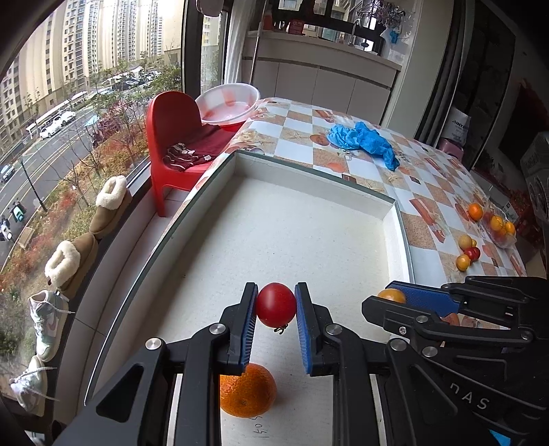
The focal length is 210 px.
1. I'd like the distance from the camera to the surface at (414, 248). Give it in centimetres. Round it. Leave out the unit.
23
2. Which sits closer to the camera, the surface at (415, 128) or the surface at (104, 260), in this frame?
surface at (104, 260)
3. Please compute the straight-line distance between the surface at (266, 350) and the surface at (414, 248). Give it in centimetres. Round it. Leave out the unit.
22
4. What's the 3D distance the surface at (203, 226) to the surface at (415, 128)? Give it in centimetres. Round it. Leave out the unit.
174
5. What's the 3D distance the surface at (104, 260) to the surface at (212, 182)? Give it in centimetres. Round it. Leave out the unit.
70
6. depth from camera for the surface at (212, 182)
Give it in centimetres. Round it. Leave out the unit.
20
7. i need the depth for the surface at (203, 226)
Give it in centimetres. Round it. Leave out the unit.
20
8. Looking from the camera, how much further away is the surface at (254, 159) than the surface at (266, 350)? Give it in centimetres. Round it. Leave out the unit.
11
